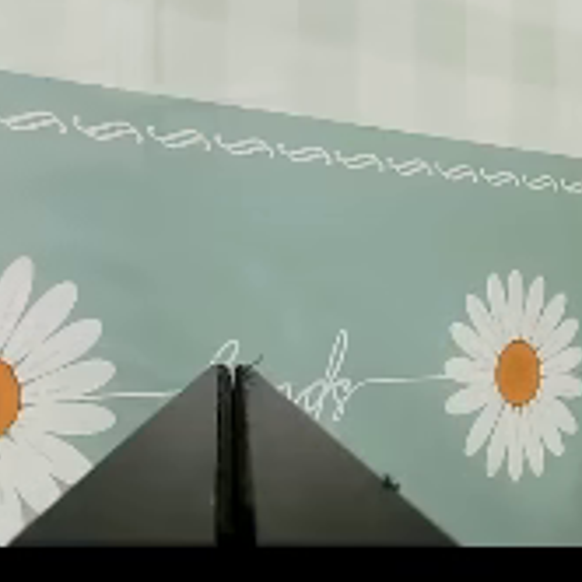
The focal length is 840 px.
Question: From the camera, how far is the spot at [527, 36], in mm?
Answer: around 496 millimeters

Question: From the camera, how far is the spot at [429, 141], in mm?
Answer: around 451 millimeters

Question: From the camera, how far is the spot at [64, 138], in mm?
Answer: around 341 millimeters

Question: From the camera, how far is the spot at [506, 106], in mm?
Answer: around 484 millimeters

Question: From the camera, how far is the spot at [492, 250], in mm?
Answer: around 476 millimeters

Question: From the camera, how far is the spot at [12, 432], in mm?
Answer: around 327 millimeters

